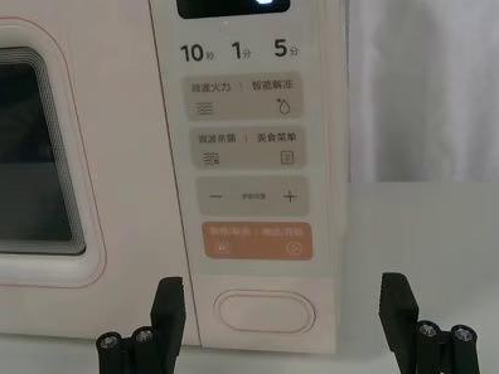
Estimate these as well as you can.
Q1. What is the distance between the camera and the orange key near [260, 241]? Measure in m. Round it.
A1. 0.26

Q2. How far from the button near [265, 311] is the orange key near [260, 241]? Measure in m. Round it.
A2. 0.05

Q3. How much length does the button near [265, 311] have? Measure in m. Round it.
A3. 0.06

